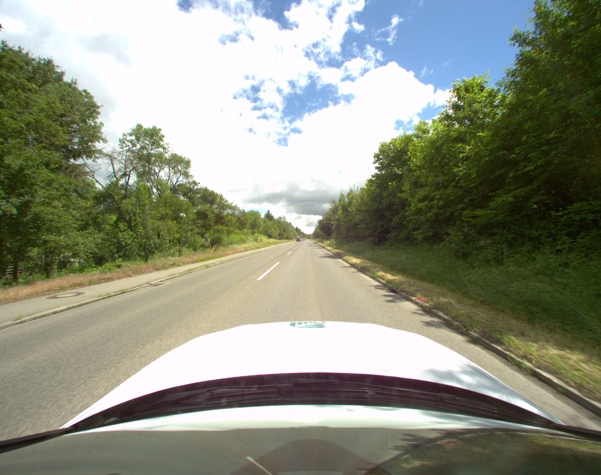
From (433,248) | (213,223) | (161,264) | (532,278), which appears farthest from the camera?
(213,223)

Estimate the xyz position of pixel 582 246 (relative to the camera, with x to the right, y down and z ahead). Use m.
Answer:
(7.80, 0.30, 6.31)

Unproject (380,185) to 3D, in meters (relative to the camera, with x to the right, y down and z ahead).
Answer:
(6.39, -4.21, 18.92)

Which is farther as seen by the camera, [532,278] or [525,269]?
[525,269]

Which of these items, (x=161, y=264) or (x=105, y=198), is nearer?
(x=161, y=264)

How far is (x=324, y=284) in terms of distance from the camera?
7.39m

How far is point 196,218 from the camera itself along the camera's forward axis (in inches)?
1013

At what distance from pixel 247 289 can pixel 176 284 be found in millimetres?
3741

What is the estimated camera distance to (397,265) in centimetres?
1089

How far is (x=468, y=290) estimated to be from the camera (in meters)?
6.08

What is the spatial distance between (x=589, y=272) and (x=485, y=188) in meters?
4.22

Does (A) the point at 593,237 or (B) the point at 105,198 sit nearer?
(A) the point at 593,237

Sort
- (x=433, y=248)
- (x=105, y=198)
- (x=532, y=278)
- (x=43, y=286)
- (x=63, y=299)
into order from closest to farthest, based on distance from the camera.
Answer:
(x=532, y=278)
(x=63, y=299)
(x=43, y=286)
(x=433, y=248)
(x=105, y=198)

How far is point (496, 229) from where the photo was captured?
875 cm

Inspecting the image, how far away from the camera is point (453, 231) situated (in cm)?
976

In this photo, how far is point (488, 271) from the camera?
20.8ft

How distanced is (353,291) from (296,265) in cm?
625

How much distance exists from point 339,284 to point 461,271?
159 inches

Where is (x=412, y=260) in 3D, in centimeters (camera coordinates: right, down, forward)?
(458, 100, 955)

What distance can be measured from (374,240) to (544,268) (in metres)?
13.7

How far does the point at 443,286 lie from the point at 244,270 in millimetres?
8457

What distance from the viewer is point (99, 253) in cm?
1317

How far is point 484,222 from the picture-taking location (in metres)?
8.25
